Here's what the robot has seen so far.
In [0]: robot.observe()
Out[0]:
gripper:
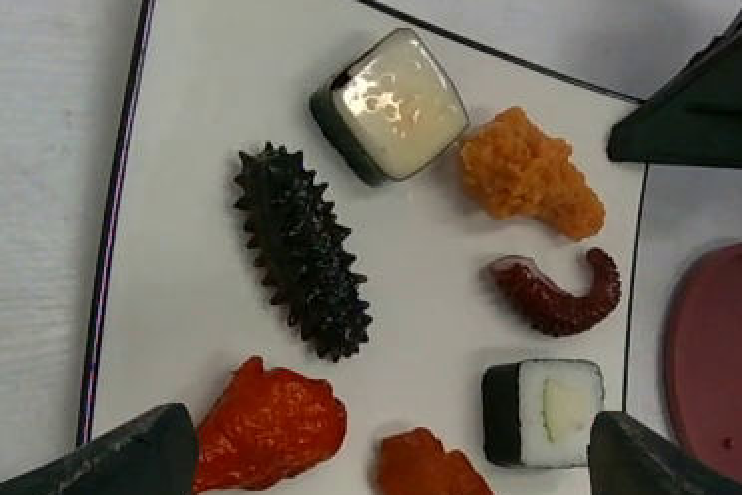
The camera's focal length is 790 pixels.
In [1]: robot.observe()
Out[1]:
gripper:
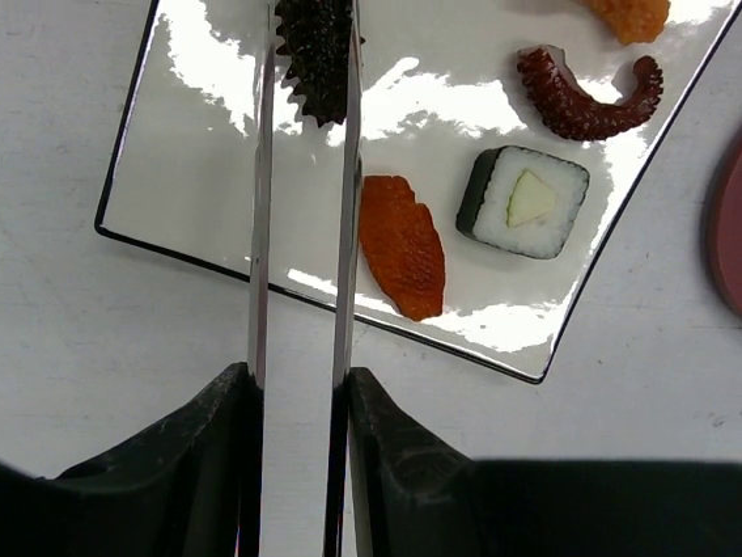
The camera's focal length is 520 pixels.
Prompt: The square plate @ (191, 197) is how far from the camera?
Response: 8.5 inches.

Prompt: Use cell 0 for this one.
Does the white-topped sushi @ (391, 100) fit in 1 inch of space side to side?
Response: Nope.

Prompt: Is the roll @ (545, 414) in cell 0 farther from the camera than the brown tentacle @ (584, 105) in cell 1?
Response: Yep.

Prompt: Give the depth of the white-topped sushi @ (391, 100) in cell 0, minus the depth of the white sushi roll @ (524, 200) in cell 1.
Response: 2.3 inches.

